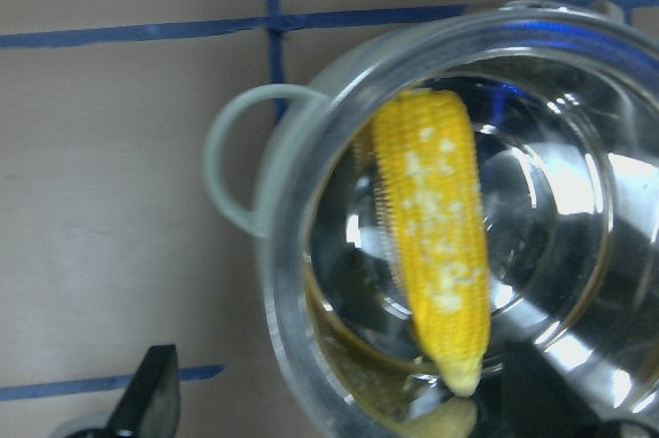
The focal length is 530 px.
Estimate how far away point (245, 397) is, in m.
0.41
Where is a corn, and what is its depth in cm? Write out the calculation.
Location: (423, 131)
Edges: (398, 250), (484, 234)
Span in the image = sqrt((484 - 398)^2 + (250 - 234)^2) = 87 px
Actual span ≈ 5.3 cm
Distance = focal length * actual span / span in the image = 530 * 5.3 / 87 = 32.3 cm
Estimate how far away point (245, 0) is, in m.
0.37
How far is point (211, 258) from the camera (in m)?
0.39
